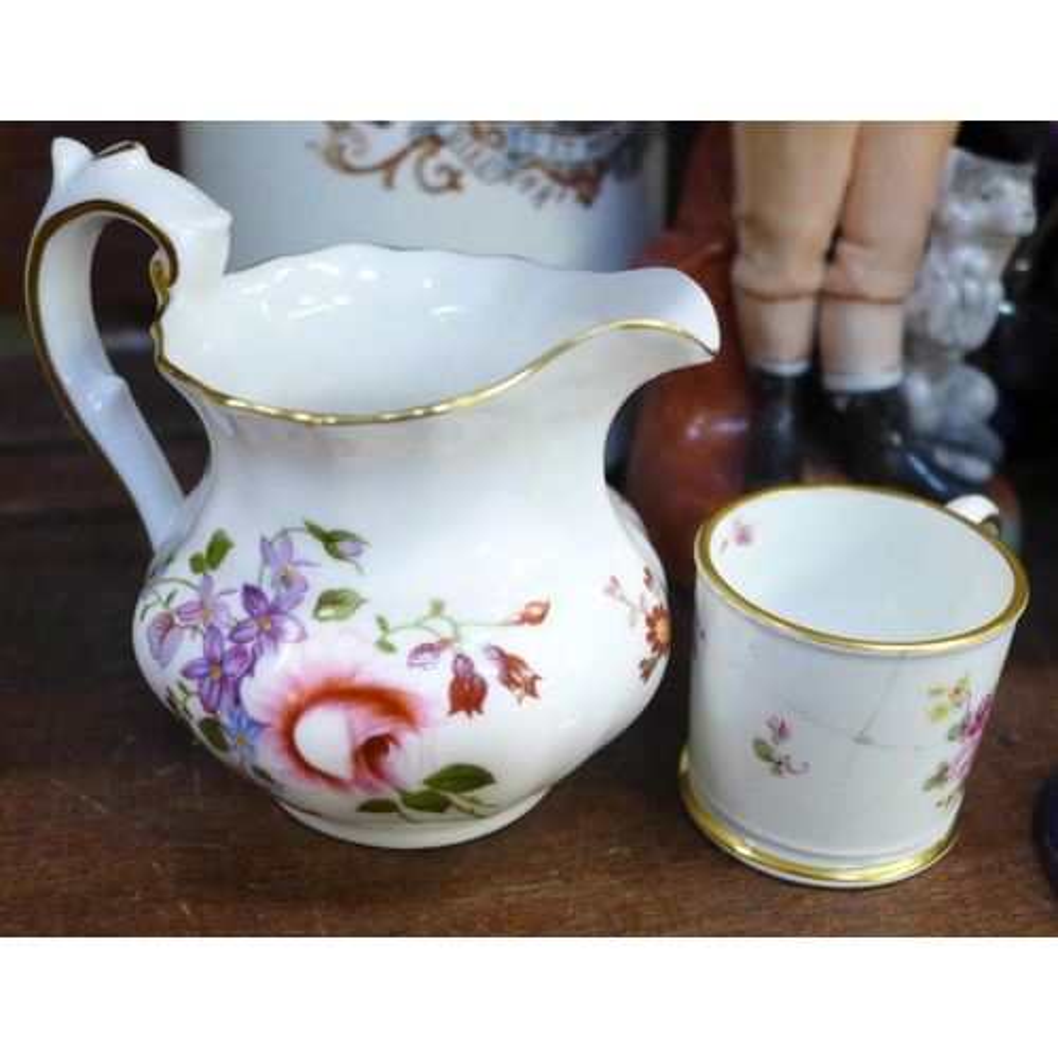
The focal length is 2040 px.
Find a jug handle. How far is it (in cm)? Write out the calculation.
Location: (77, 318)
Edges: (111, 149), (157, 546)
Size in pixels = √((157 - 111)² + (546 - 149)²) = 400 px
True size ≈ 7.3 cm
Depth = focal length × true size / size in pixels = 2040 × 7.3 / 400 = 37.2 cm
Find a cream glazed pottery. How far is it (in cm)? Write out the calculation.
Location: (377, 502)
Edges: (66, 140), (568, 769)
Size in pixels = √((568 - 66)² + (769 - 140)²) = 805 px
True size ≈ 14.2 cm
Depth = focal length × true size / size in pixels = 2040 × 14.2 / 805 = 36.0 cm
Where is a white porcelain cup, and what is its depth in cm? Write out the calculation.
Location: (843, 676)
Edges: (796, 879), (885, 494)
Size in pixels = √((885 - 796)² + (879 - 494)²) = 395 px
True size ≈ 7.3 cm
Depth = focal length × true size / size in pixels = 2040 × 7.3 / 395 = 37.7 cm
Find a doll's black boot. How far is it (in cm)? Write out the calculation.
Location: (887, 447)
Edges: (830, 396), (953, 498)
Size in pixels = √((953 - 830)² + (498 - 396)²) = 160 px
True size ≈ 3.6 cm
Depth = focal length × true size / size in pixels = 2040 × 3.6 / 160 = 45.9 cm
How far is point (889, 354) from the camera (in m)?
0.457
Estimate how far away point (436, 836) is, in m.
0.385
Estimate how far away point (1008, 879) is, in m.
0.382
